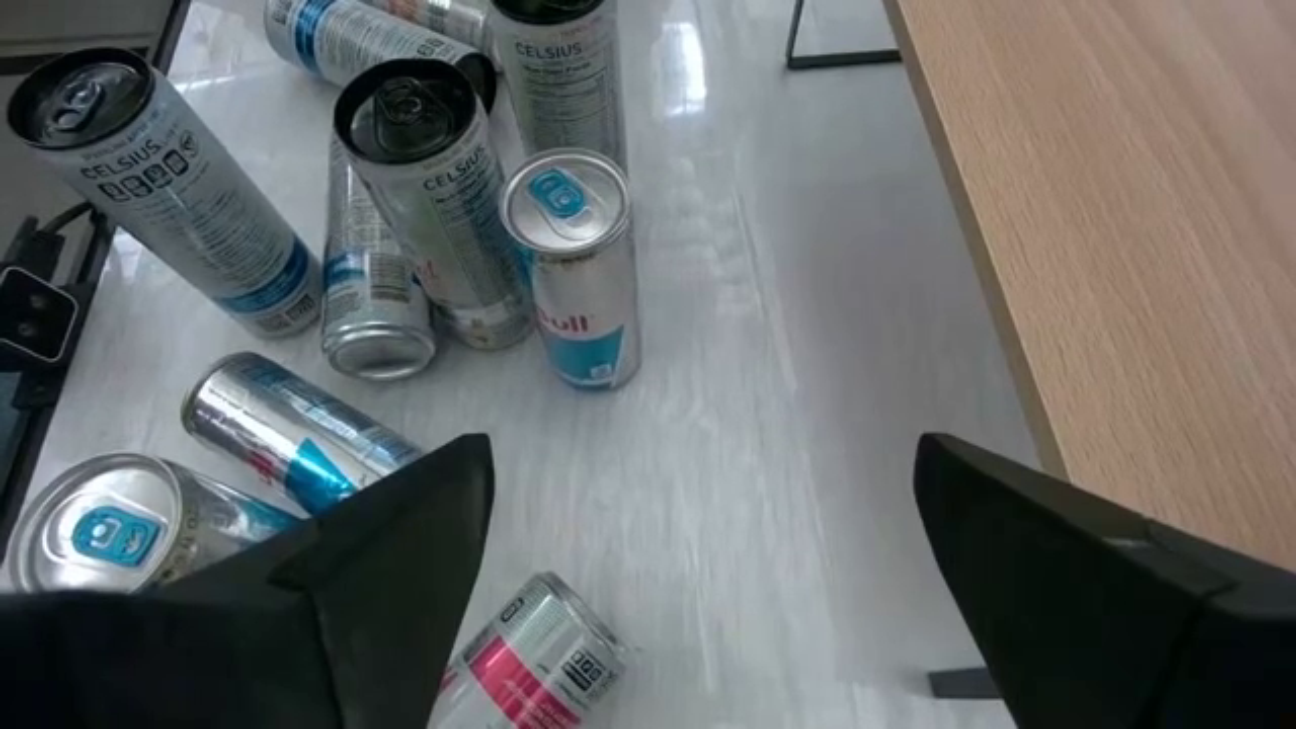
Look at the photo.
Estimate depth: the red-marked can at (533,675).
25.0 centimeters.

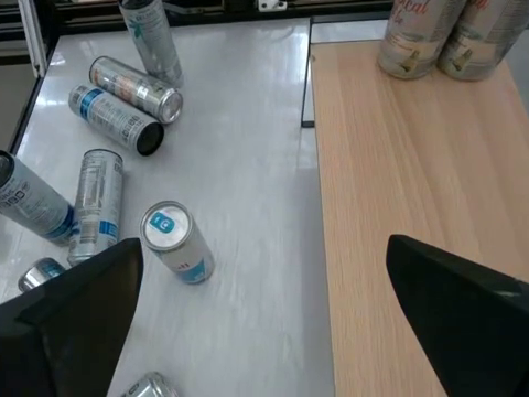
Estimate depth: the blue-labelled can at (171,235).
33.7 centimeters.

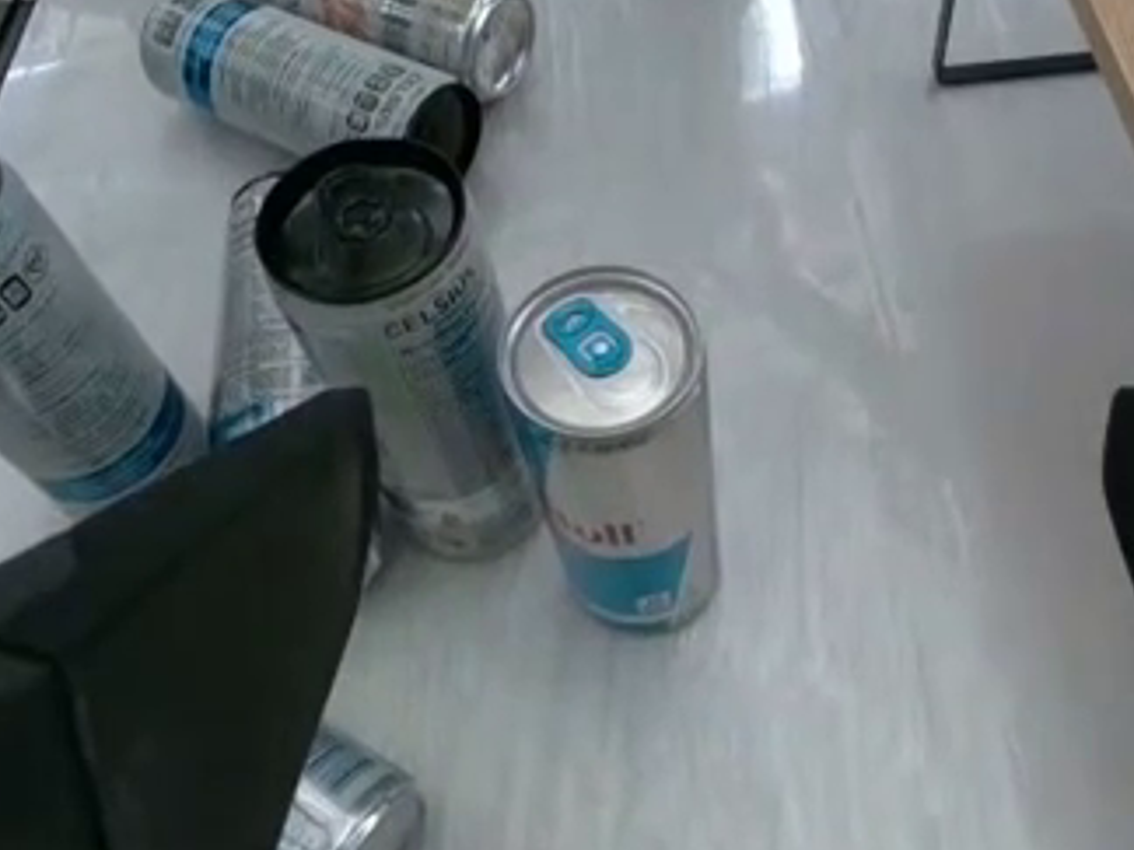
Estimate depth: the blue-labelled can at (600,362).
28.2 centimeters.

